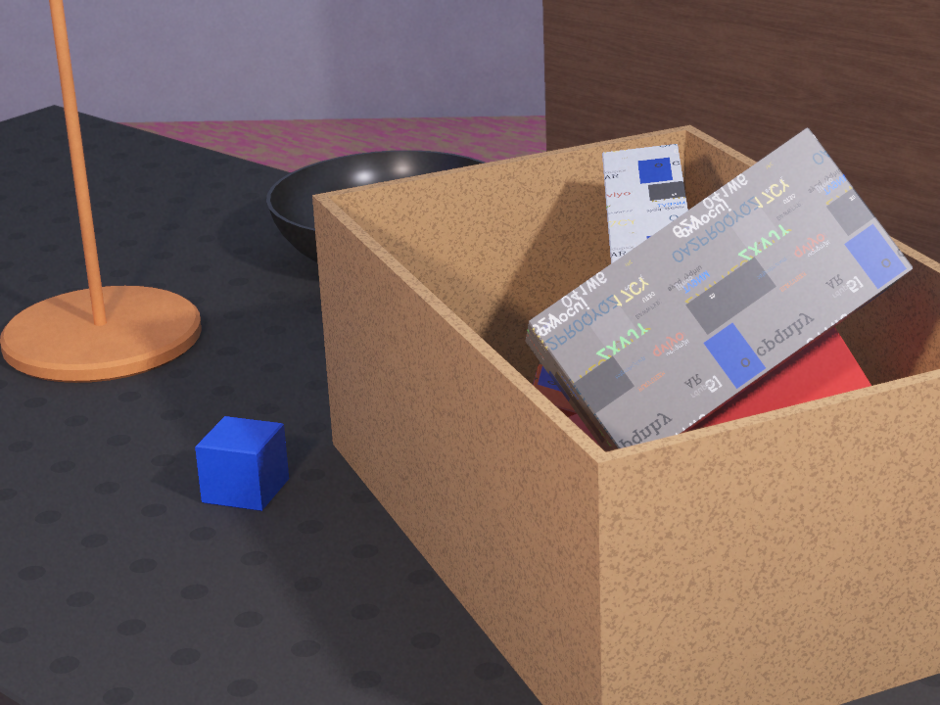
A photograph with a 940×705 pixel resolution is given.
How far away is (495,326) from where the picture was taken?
121.3 cm

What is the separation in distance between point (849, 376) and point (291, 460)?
381 millimetres

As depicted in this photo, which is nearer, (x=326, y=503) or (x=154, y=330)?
(x=326, y=503)

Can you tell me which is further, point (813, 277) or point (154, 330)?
point (154, 330)

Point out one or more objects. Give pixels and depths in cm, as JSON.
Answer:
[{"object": "block", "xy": [242, 463], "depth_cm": 112.0}]

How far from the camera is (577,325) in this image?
92.7cm

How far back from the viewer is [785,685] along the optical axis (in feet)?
3.00

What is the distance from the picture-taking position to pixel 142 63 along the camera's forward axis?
12.656ft

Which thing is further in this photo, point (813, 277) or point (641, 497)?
point (813, 277)

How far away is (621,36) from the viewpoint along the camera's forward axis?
2094 millimetres

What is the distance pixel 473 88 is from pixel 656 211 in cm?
279.0

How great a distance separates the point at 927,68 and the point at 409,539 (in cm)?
97.7

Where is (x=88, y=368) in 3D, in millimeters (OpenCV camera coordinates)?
(-263, 11, 1297)

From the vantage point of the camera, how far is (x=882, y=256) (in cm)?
93.2

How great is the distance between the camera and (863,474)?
881mm

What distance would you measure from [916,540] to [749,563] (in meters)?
0.09

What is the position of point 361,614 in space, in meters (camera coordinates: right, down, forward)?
(-0.059, 0.143, 1.025)

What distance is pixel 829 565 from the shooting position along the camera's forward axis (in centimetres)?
89.5
